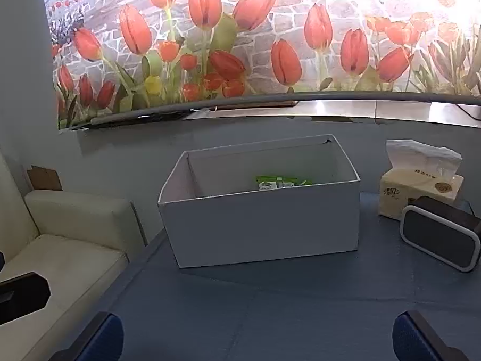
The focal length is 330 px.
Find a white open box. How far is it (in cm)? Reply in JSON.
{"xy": [261, 220], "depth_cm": 45.8}
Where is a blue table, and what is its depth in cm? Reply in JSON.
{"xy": [288, 359], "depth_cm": 34.6}
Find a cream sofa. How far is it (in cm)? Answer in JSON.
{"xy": [48, 241], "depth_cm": 114.4}
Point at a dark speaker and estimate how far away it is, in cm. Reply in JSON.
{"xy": [445, 234], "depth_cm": 41.2}
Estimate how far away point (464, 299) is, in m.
0.364
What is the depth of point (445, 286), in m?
0.392
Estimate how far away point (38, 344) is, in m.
0.704
